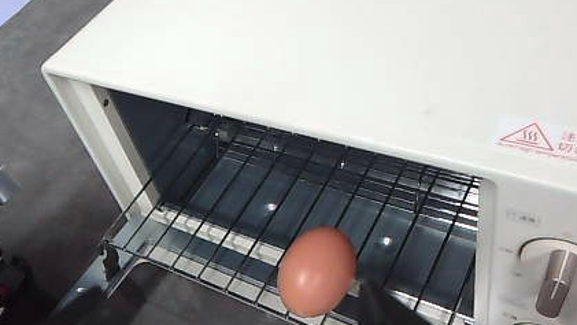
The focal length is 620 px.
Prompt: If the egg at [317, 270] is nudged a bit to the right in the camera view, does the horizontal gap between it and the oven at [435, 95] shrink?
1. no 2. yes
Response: 2.

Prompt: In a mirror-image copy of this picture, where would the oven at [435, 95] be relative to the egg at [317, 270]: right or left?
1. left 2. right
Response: 1.

